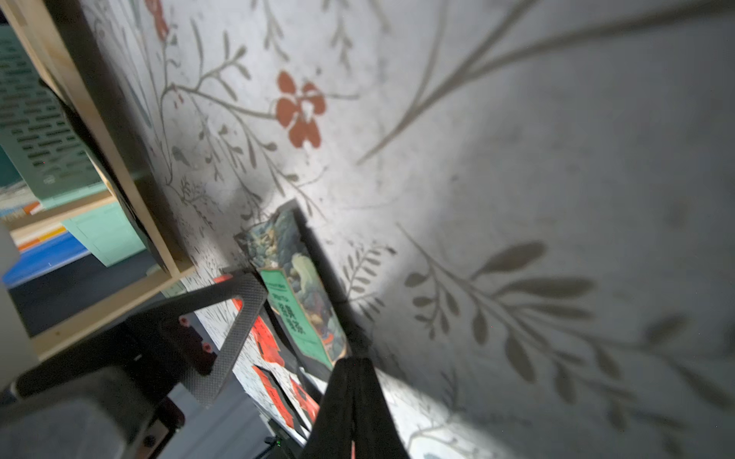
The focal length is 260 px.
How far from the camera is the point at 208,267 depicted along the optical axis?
248mm

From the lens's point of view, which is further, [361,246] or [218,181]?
[218,181]

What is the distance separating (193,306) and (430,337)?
0.469ft

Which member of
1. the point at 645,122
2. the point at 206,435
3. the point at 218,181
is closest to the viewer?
the point at 645,122

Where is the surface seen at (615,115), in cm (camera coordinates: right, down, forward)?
(3.2, -1.3, 3.2)

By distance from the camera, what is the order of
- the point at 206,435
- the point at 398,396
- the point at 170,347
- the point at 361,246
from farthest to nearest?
the point at 206,435
the point at 170,347
the point at 398,396
the point at 361,246

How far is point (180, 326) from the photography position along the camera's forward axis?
0.538ft

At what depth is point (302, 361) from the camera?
0.154m

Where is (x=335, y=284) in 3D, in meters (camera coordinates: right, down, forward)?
(-0.008, 0.020, 0.095)

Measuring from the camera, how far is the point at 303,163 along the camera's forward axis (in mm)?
75

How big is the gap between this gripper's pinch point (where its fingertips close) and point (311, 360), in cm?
5.3

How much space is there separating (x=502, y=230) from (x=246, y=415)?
0.857 meters

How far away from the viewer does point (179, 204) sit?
212 mm

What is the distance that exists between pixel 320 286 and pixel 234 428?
0.793 m

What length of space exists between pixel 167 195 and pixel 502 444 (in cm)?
27.4

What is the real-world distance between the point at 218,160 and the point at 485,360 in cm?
12.3

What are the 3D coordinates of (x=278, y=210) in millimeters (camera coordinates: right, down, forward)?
(-30, -5, 99)

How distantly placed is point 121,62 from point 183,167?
6.4cm

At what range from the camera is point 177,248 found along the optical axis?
31.1 cm

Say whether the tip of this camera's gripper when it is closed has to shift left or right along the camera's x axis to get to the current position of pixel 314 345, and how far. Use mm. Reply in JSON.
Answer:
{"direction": "left", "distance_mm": 21}

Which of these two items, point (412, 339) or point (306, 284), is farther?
point (306, 284)

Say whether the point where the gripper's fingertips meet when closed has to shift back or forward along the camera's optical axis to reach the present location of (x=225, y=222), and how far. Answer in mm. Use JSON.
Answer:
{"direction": "forward", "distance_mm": 56}

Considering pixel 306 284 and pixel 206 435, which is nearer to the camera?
pixel 306 284

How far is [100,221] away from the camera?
44.2 centimetres

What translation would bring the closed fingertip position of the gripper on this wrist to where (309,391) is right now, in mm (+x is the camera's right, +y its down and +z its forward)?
(-33, 56, 81)

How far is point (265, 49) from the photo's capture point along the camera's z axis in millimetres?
65

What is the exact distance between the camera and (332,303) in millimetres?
103
